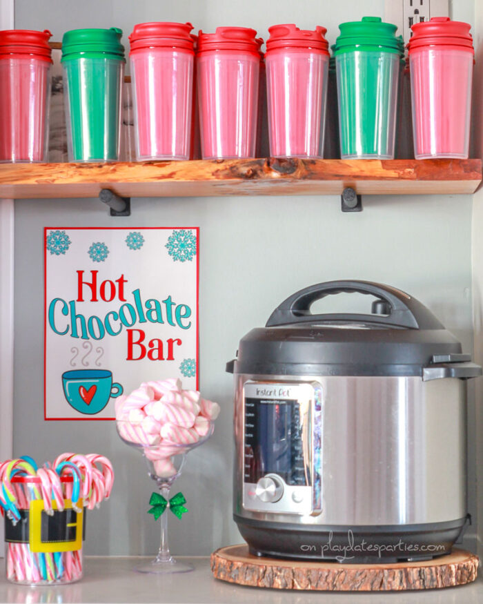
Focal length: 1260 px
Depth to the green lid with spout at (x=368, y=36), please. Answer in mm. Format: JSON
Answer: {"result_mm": 1584}
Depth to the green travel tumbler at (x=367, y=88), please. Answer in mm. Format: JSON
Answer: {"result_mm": 1583}
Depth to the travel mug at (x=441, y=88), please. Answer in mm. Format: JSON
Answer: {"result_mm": 1568}
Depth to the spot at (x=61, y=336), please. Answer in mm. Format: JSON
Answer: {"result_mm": 1753}
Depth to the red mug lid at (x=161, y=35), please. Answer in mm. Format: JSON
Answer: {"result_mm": 1585}
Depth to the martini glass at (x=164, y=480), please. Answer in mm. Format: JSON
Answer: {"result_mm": 1620}
